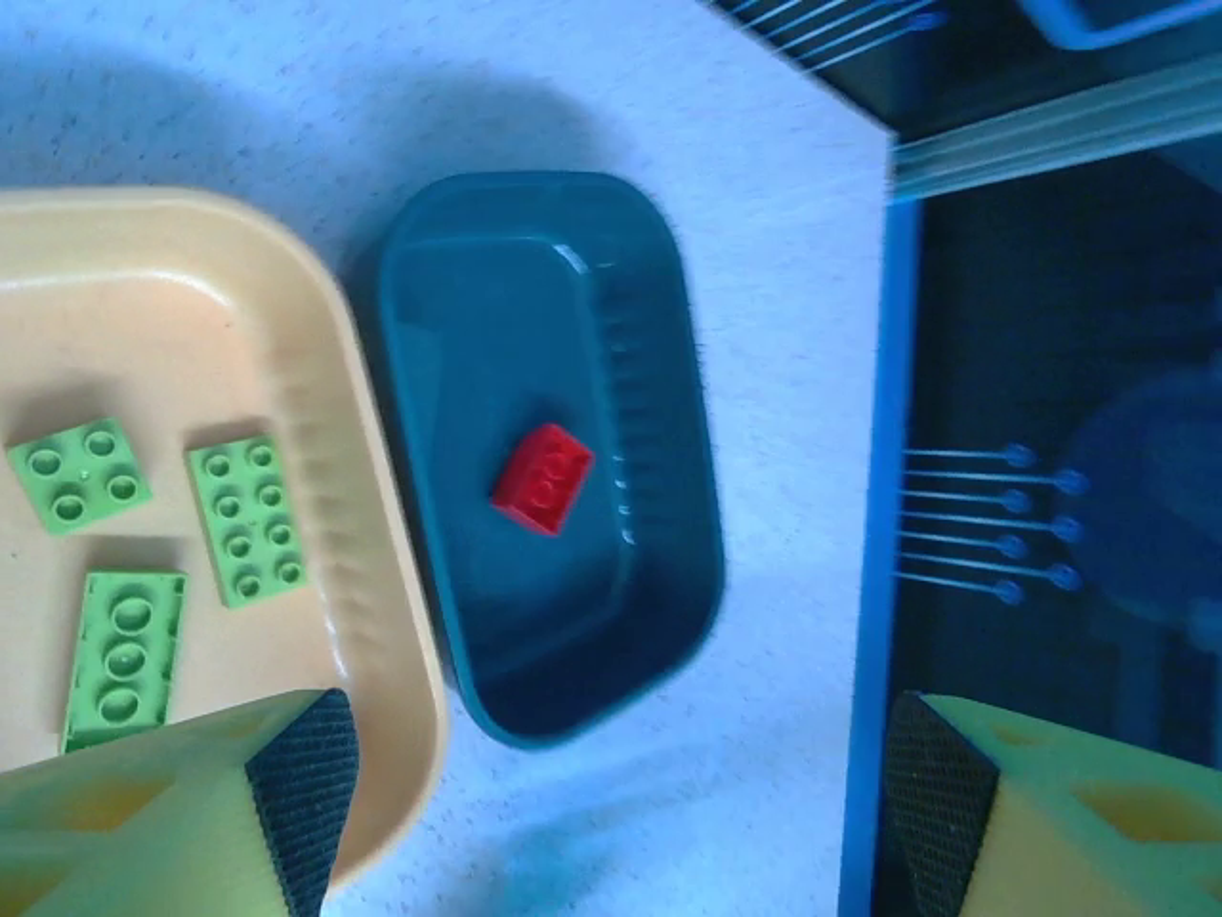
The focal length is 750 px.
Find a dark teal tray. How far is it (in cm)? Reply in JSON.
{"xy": [516, 306], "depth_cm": 37.9}
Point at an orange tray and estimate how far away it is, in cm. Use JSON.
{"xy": [172, 325], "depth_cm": 27.7}
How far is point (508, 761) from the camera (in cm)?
39.0
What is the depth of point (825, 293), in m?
0.566
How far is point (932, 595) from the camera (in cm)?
64.2
